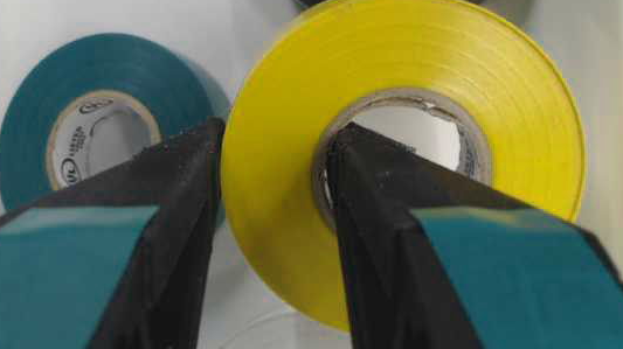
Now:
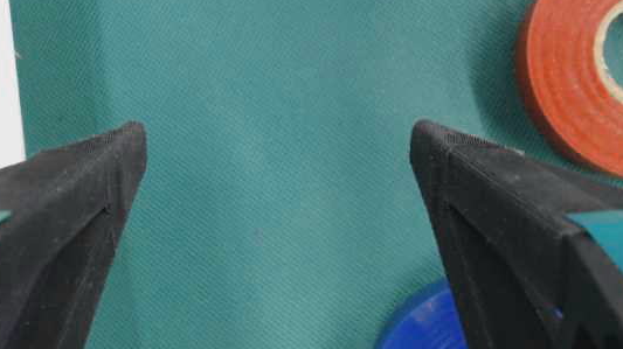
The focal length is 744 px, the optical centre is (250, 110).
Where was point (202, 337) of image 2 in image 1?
out of view
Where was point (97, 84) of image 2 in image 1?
out of view
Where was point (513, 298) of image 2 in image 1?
on the gripper
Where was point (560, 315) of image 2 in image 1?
on the gripper
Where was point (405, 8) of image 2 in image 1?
out of view
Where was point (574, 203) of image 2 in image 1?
on the gripper
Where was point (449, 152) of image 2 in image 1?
on the gripper
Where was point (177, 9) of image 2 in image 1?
out of view
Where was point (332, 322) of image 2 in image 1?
out of view
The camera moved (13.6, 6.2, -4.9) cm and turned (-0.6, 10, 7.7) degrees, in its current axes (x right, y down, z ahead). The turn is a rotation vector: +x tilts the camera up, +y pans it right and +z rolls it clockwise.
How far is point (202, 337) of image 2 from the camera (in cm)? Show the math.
In image 1: out of view, so can't triangulate
Estimated depth ≈ 23.7 cm
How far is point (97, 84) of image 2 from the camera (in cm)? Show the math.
In image 1: out of view, so can't triangulate
Estimated depth ≈ 24.8 cm
